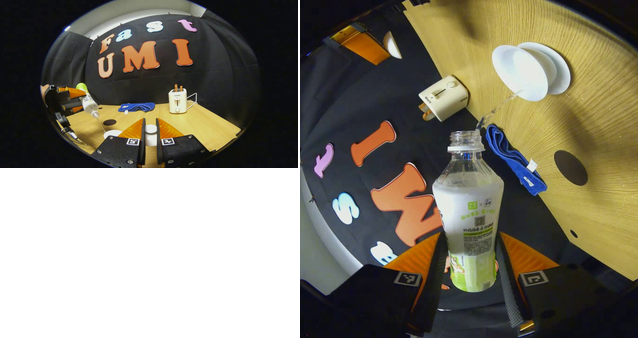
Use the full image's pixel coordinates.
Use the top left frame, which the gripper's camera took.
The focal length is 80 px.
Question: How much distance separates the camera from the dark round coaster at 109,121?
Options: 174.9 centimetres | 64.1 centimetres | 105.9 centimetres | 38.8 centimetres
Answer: 38.8 centimetres

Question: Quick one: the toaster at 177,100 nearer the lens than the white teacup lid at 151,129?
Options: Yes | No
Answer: No

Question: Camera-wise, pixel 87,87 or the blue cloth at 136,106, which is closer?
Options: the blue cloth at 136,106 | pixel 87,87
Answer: the blue cloth at 136,106

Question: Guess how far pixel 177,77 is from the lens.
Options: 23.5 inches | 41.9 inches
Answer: 23.5 inches

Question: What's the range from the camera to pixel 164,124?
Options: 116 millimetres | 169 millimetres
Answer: 116 millimetres

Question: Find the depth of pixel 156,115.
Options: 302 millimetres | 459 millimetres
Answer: 459 millimetres

